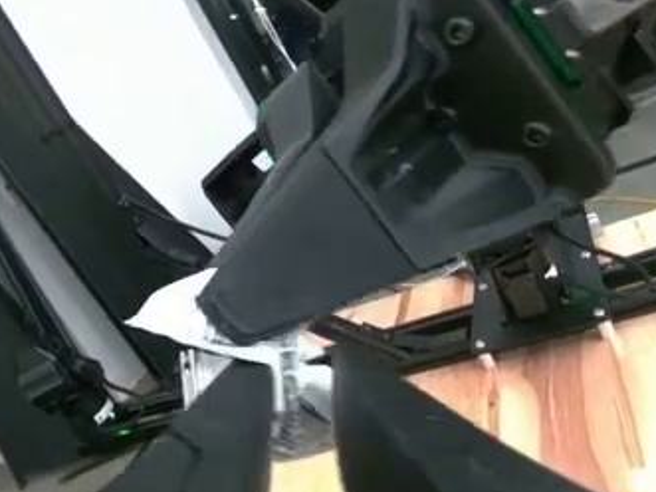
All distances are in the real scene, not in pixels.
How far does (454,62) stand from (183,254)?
0.588 meters

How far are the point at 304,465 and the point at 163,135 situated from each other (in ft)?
10.372

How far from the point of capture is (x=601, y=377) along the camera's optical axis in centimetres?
55.4

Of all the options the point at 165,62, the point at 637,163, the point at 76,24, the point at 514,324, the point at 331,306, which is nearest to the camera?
the point at 331,306

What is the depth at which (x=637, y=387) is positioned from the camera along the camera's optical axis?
0.528 metres

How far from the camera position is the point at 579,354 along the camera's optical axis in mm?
591

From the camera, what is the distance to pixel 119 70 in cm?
341.8

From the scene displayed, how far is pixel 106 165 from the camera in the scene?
0.695 metres

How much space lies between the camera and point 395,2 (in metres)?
0.135

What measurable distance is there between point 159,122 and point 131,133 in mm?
171

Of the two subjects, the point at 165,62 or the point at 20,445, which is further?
the point at 165,62

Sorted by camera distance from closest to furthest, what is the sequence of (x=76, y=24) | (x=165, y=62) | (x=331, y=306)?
(x=331, y=306) → (x=76, y=24) → (x=165, y=62)

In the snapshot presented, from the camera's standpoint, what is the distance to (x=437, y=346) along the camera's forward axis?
0.677 metres

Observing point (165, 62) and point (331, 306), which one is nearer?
point (331, 306)

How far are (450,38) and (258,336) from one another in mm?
69

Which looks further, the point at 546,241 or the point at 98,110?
the point at 98,110

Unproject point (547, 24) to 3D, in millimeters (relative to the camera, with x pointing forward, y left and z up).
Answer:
(135, -43, 44)

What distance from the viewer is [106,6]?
11.065 ft

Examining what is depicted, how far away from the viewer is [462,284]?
788 millimetres

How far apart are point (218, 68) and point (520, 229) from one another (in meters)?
3.732

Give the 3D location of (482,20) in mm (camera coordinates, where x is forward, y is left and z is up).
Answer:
(128, -29, 43)

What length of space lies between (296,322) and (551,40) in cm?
7.6

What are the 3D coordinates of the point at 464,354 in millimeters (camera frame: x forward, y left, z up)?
(655, -132, -107)
